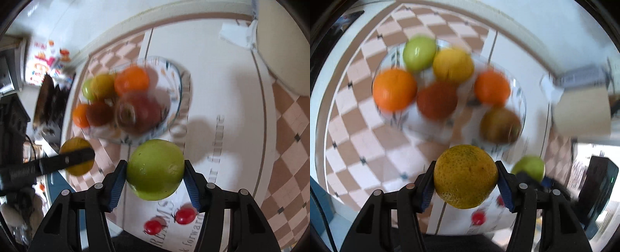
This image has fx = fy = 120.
**Question:** Estimate how far from the lens the smooth green apple near (155, 171) is. Roughly is fine.
**Answer:** 9cm

**Question:** By what amount is the spot at (194, 55) deeper than the spot at (185, 211)? Roughly is fine.
**Answer:** 4cm

**Question:** distance from camera to the spot at (208, 64)? Roughly is fine.
**Answer:** 17cm

**Question:** I'm trying to figure out if the spot at (81, 50) or the spot at (166, 147) is closer to the camera. Which?
**Answer:** The spot at (166, 147)

**Question:** Compute the depth of the spot at (74, 121) in camera coordinates. Roughly is fine.
**Answer:** 25cm

**Question:** Quick one: depth of the spot at (154, 68)? Roughly is fine.
**Answer:** 20cm

